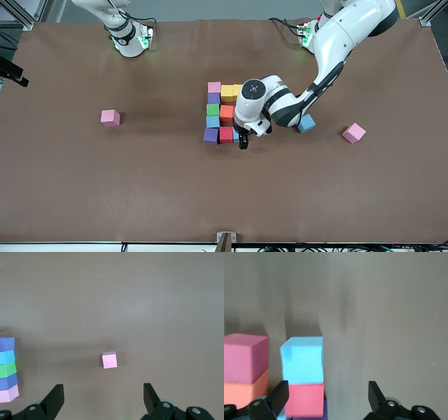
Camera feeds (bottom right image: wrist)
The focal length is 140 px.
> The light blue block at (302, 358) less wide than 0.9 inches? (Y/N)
N
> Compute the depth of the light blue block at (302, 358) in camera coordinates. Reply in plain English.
It's roughly 7.4 inches from the lens.
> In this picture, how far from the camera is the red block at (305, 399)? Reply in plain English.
About 8.0 inches.
